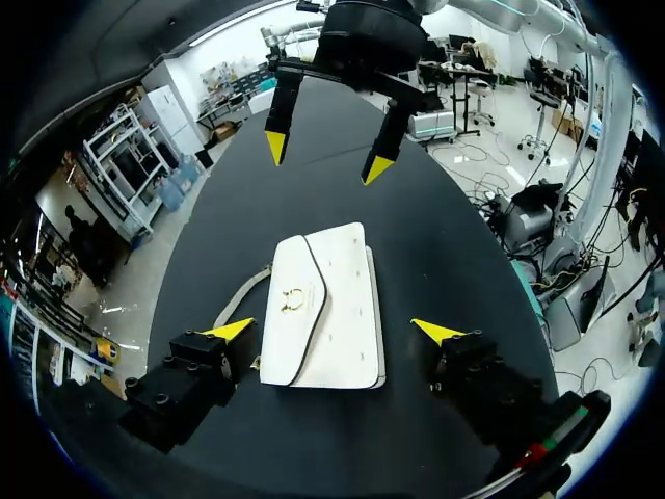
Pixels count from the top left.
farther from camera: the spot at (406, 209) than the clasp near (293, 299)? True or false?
true
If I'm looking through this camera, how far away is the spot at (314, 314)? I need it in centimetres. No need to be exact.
23
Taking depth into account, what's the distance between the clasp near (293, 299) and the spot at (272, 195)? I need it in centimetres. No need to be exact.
33
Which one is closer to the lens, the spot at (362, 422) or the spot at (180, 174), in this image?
spot at (362, 422)
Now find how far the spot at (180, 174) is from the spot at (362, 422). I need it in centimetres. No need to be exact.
389
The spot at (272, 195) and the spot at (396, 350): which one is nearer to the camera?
spot at (396, 350)
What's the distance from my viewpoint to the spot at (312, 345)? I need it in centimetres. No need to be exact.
21
